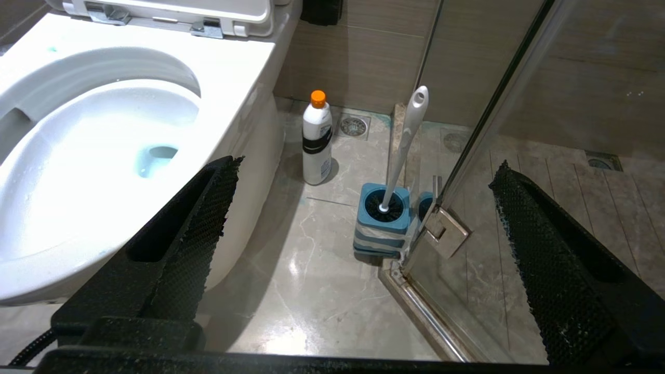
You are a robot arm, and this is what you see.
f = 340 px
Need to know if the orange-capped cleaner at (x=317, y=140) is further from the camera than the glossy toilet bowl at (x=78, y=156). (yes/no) Yes.
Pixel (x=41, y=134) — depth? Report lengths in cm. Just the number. 52.0
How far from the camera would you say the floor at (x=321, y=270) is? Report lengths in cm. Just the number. 76.0
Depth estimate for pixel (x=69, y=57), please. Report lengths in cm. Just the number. 51.6
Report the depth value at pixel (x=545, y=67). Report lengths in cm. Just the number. 27.7
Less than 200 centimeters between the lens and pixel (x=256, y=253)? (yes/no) Yes.
